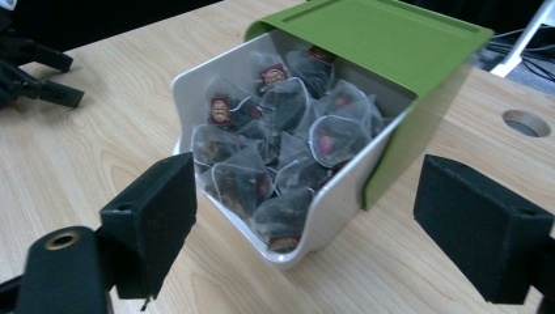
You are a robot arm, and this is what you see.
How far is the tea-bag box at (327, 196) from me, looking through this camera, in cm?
14.5 centimeters

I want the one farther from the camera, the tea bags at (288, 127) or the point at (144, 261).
the tea bags at (288, 127)

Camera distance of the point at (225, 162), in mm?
180 millimeters

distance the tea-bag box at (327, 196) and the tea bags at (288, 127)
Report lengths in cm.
7.6 centimeters

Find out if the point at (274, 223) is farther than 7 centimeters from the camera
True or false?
true

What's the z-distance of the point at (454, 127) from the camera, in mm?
335 millimeters

